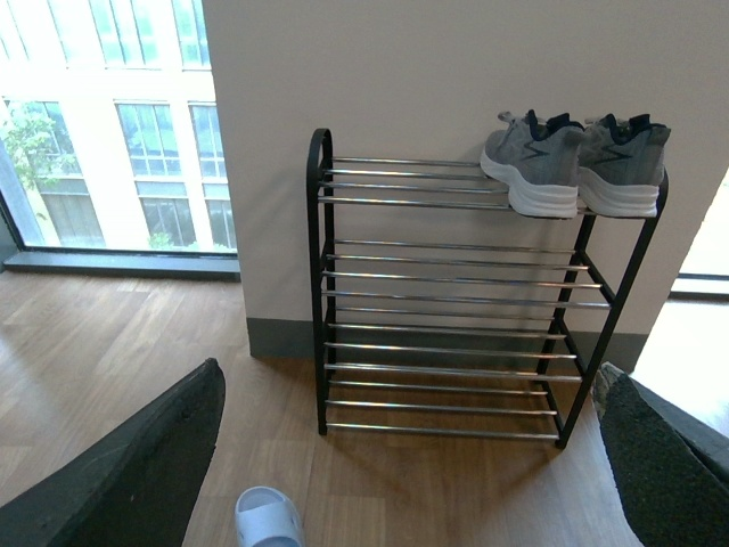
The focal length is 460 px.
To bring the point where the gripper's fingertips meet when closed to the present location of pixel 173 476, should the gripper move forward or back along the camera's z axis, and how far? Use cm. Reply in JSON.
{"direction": "back", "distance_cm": 2.2}

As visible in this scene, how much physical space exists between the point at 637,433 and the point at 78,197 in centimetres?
161.7

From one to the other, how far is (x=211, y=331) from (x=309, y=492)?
1.732ft

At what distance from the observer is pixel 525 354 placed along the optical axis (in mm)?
917

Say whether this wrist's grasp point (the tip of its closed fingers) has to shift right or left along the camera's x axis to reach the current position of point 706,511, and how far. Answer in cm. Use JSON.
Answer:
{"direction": "right", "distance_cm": 4.4}

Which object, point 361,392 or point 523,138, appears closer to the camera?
point 523,138

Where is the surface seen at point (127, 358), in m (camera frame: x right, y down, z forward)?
(-0.564, 0.187, 1.075)

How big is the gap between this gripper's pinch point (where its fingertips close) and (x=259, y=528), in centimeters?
69.5

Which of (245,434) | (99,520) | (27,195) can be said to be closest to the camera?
(99,520)

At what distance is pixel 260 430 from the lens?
2.853ft

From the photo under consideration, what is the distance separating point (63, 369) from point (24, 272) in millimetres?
536

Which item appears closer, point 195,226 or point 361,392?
point 361,392

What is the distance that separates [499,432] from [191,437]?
0.87 metres

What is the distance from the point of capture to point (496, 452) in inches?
32.39

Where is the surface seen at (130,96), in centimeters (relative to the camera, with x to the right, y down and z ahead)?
(-63.2, -49.6, 121.9)

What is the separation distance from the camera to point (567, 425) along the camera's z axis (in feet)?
2.69

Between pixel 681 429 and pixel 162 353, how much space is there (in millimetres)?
1150

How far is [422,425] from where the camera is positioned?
867 mm

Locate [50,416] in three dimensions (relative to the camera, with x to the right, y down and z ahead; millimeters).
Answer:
(-655, 286, 941)

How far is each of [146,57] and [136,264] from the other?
1.918 feet

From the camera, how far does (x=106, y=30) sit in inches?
44.59

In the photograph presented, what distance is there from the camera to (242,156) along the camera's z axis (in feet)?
2.53

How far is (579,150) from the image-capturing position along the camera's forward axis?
1.752ft

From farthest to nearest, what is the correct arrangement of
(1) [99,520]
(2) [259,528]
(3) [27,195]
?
1. (3) [27,195]
2. (2) [259,528]
3. (1) [99,520]

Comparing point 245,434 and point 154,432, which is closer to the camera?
point 154,432

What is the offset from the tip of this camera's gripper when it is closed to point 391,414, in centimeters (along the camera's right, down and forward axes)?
(4.4, 24.0, 78.4)

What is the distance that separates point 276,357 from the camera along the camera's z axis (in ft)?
3.35
